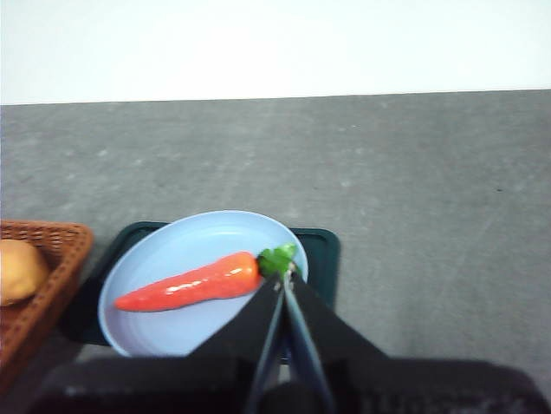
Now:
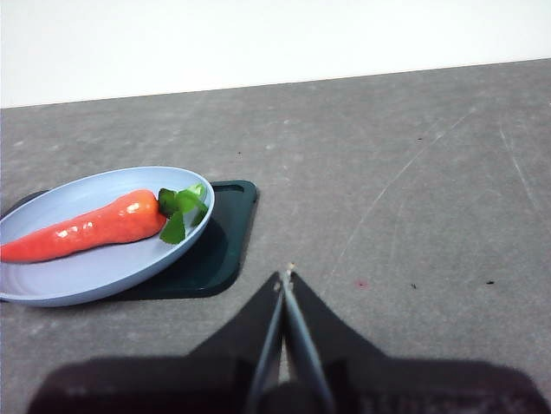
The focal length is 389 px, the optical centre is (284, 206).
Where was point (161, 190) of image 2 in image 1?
[260, 254]
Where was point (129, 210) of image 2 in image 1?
[232, 273]
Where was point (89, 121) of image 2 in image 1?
[165, 131]
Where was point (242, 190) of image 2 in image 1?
[324, 241]
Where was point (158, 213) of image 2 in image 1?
[258, 275]
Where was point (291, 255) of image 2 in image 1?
[378, 326]
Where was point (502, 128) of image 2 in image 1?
out of view
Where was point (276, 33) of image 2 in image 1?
[350, 47]
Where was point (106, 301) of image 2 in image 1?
hidden
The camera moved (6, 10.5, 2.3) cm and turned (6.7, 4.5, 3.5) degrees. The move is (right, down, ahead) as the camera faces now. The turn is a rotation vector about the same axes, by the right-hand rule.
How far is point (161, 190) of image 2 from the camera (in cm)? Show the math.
Match in image 1: (260, 254)
Lens distortion: small
Without the rotation = (260, 254) rotated by (-6.7, -4.5, -3.5) degrees = (233, 304)
Shift in y = 304 - 190 = 114 px
Pixels from centre = 304 - 206 = 98 px
Depth = (focal length * move down - pixels from centre * move ahead) / shift = (389 * 10.5 - 98 * 2.3) / 114 = (4084.5 - 225.4) / 114 = 3859.1 / 114 = 33.9 cm
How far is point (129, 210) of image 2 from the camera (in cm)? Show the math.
Match in image 1: (232, 273)
Lens distortion: small
Without the rotation = (232, 273) rotated by (-6.7, -4.5, -3.5) degrees = (204, 326)
Shift in y = 326 - 210 = 116 px
Pixels from centre = 326 - 206 = 120 px
Depth = (focal length * move down - pixels from centre * move ahead) / shift = (389 * 10.5 - 120 * 2.3) / 116 = (4084.5 - 276) / 116 = 3808.5 / 116 = 32.8 cm
